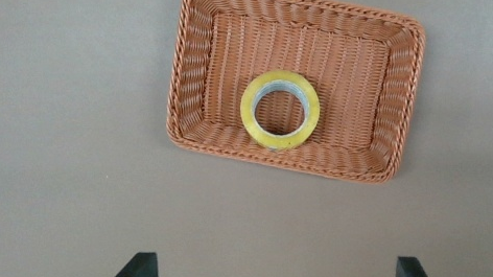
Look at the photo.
If both were moved onto an empty tray, which would take up more of its surface, the tape or the basket located at [358, 53]? Answer: the basket
If a hook dragged the basket located at [358, 53] horizontally until it reached the nearer side edge of the picture, would it move left or right? Answer: right
Should a claim that the basket located at [358, 53] takes up more space than the tape be corrected? Answer: no
